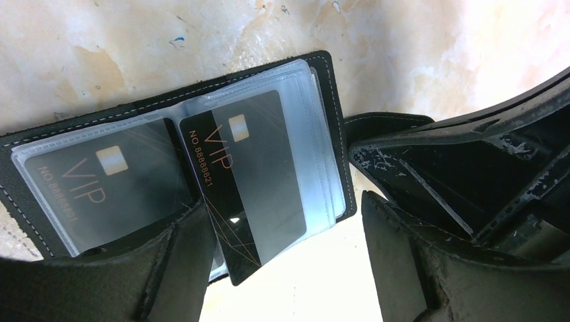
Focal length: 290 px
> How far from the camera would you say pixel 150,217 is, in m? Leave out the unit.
0.131
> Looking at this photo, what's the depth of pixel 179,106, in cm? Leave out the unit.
12.8
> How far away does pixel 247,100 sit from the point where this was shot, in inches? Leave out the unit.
5.3
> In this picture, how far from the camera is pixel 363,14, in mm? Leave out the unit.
160
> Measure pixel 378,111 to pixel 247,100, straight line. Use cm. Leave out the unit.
8.9
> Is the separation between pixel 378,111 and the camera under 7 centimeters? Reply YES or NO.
NO.
